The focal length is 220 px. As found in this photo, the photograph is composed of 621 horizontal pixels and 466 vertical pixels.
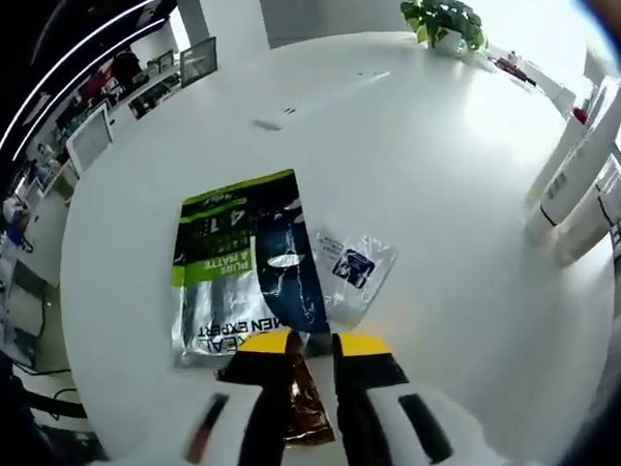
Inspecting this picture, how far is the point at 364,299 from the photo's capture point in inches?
5.07

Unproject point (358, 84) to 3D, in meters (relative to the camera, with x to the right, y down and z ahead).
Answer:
(0.081, -0.254, 0.305)

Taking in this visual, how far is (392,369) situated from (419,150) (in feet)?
0.68

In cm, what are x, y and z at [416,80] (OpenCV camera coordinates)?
(20.7, -30.3, 31.5)

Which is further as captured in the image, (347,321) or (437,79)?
(437,79)

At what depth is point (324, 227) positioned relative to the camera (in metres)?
0.16

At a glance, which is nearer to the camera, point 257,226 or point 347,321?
point 347,321

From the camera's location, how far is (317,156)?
207mm

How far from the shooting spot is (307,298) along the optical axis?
0.13 metres

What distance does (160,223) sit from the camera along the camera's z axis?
0.19 m

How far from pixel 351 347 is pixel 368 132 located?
0.716 feet

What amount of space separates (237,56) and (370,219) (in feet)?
8.99

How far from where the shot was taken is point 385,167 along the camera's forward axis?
7.41 inches

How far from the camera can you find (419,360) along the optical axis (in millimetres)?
104

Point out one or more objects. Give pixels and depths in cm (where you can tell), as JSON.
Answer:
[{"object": "potted plant", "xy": [444, 22]}, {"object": "small clear sachet", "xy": [353, 263]}, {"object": "shiny brown sachet", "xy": [307, 405], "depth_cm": 9.4}, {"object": "round white table", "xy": [436, 172], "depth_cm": 17.9}]

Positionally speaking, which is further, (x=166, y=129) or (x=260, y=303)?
(x=166, y=129)

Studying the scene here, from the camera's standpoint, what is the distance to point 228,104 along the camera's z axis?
1.081 ft

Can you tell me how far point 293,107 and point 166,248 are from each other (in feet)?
0.81
